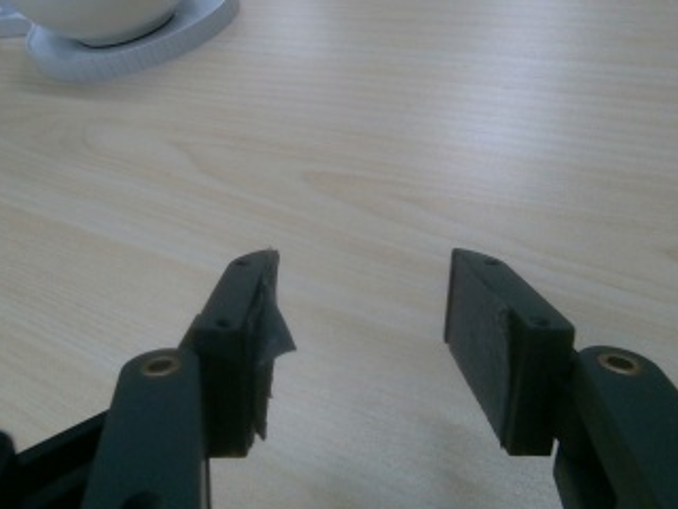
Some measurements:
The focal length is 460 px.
Need depth of pixel (229, 109) from the camera. I need it in cm.
27
Between pixel (92, 283) and pixel (28, 71), which is nearer the lens?
pixel (92, 283)
So how far away from us is pixel (70, 147) in this picture, in cm?
27
How far into the scene is pixel (79, 234), counting from the camera, in cm?
22
farther from camera: pixel (189, 158) or pixel (323, 420)?
pixel (189, 158)
Quick check: how far is pixel (92, 283) from pixel (79, 234), in cm?
4
How far is pixel (28, 71) to pixel (70, 147), in cm?
14
